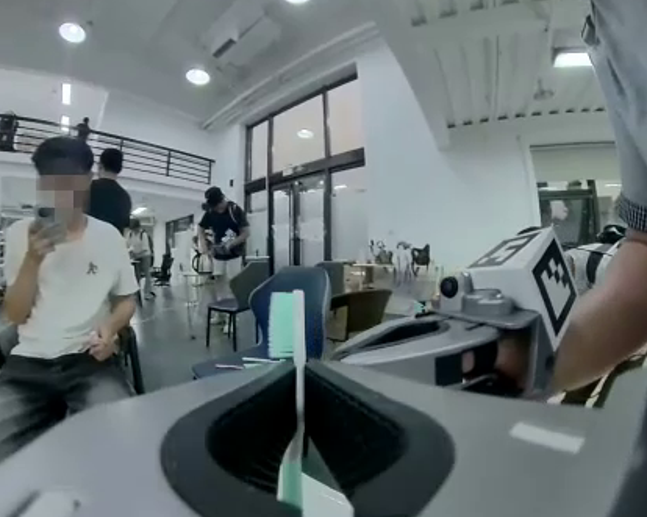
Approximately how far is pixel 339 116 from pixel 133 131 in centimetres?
499.8

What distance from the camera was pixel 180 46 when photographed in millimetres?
3550

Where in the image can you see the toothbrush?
(288,327)

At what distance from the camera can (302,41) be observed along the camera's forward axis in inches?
150.98

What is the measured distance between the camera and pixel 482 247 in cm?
292.0

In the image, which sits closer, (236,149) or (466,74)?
(466,74)

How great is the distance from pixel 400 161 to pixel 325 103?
2.403m

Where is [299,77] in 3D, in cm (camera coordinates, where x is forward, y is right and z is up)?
(433.2, -45.0, 396.6)

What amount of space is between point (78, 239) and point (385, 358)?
36.93 inches

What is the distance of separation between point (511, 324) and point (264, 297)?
41.70 inches

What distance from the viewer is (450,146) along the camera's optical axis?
9.915ft

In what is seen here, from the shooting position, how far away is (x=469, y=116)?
8.472 ft

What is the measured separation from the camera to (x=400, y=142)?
133.84 inches

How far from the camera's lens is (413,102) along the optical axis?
3.209m

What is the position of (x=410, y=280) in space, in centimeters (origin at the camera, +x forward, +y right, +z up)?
(286.0, 107.1, -27.3)

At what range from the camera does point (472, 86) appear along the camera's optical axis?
1977 mm

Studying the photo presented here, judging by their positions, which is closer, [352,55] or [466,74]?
[466,74]

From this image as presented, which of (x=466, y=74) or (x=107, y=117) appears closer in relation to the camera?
(x=466, y=74)
